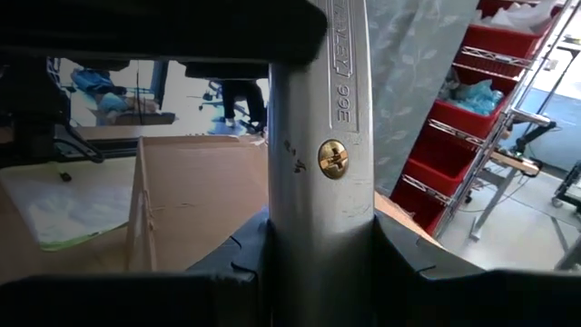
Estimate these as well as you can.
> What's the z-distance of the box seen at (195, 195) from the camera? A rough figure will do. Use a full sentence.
In this image, the depth of the box seen at (195, 195) is roughly 27 cm.
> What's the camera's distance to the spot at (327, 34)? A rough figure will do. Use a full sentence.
The spot at (327, 34) has a depth from the camera of 9 cm.
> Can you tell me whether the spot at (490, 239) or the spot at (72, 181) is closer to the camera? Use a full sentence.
The spot at (490, 239) and the spot at (72, 181) differ in depth, and the closer of them is the spot at (72, 181).
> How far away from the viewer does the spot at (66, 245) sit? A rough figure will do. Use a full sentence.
The camera sees the spot at (66, 245) at a depth of 35 cm.
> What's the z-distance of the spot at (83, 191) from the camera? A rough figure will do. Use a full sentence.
The distance between the lens and the spot at (83, 191) is 48 cm.
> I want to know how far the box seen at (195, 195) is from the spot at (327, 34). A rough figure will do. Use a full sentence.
The vector from the box seen at (195, 195) to the spot at (327, 34) has a length of 22 cm.
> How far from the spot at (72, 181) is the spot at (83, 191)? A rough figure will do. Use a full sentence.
The distance separating the spot at (83, 191) and the spot at (72, 181) is roughly 3 cm.
